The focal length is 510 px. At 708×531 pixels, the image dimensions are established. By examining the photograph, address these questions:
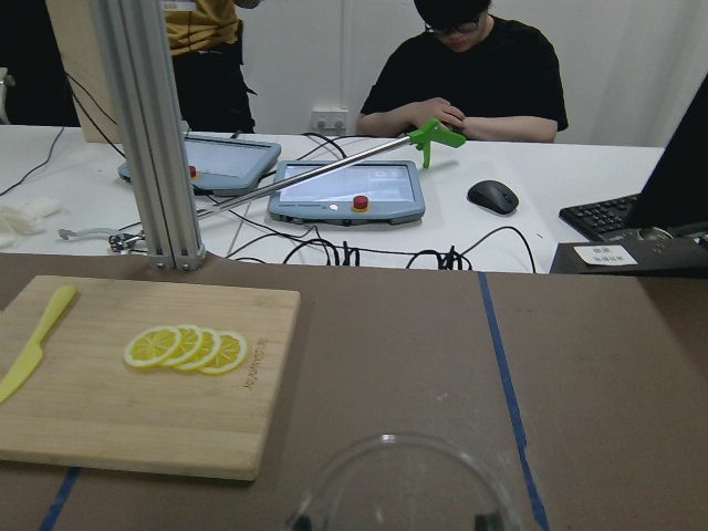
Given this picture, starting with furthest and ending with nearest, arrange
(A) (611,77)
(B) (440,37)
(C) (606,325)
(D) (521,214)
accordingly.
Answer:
(A) (611,77) > (B) (440,37) > (D) (521,214) > (C) (606,325)

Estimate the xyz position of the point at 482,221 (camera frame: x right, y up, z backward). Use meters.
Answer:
(0.246, 0.081, -0.989)

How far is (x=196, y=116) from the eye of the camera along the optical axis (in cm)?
145.2

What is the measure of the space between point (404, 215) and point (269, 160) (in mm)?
346

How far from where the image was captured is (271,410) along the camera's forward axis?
0.484 metres

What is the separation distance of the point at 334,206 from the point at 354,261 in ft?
0.708

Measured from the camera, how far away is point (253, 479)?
1.440 ft

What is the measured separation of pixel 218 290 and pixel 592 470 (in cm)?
43.6

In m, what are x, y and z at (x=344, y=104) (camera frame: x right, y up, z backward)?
(-0.052, 0.773, -2.483)

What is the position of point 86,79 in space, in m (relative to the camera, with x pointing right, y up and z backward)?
(-0.609, 0.419, -1.157)

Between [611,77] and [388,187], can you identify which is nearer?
[388,187]

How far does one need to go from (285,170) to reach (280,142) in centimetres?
19.1

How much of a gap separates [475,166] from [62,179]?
35.69 inches

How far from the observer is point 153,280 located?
63.9 centimetres

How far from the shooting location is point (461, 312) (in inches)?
24.38

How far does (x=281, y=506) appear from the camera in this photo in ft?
1.387

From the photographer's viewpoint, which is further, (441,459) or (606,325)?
(606,325)

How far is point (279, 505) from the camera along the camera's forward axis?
1.389 ft

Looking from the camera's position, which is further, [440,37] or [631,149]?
[440,37]

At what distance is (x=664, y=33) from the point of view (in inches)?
82.92

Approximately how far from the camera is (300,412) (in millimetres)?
498

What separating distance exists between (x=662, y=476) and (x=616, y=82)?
7.601ft

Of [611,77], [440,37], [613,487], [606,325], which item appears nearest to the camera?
[613,487]
